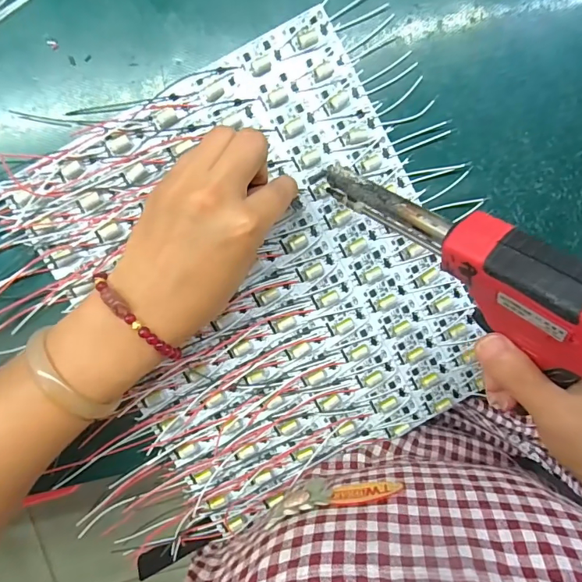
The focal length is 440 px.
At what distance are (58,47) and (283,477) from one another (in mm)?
329

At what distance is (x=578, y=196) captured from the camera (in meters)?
0.317

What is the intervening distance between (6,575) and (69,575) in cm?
16.2

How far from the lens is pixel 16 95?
290 millimetres

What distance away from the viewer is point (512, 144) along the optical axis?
1.018ft

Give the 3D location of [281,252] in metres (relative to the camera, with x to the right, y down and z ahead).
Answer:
(-0.007, -0.027, 0.309)

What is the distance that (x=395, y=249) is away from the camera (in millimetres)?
314

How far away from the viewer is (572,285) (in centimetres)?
17.7

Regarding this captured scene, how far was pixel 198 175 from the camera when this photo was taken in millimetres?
228

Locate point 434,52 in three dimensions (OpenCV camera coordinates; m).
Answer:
(0.098, -0.161, 0.297)

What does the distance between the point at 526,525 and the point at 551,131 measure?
0.846 feet

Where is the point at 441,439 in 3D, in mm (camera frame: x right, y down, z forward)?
(113, 112, 326)

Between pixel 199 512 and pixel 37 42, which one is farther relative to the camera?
pixel 199 512

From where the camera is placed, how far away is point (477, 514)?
21.4 cm

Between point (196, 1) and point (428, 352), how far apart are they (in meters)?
0.286

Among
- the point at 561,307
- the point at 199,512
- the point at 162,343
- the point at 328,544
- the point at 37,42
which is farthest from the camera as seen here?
the point at 199,512

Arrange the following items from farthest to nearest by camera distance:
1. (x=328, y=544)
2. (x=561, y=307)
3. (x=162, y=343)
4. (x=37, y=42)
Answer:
(x=37, y=42) > (x=162, y=343) > (x=328, y=544) > (x=561, y=307)

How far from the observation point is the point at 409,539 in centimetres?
20.3

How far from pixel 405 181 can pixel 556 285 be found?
15.2 cm

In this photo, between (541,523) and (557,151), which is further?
(557,151)

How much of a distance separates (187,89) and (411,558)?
29.6 cm

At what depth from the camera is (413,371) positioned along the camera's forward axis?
1.065 ft

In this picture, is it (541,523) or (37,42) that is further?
(37,42)
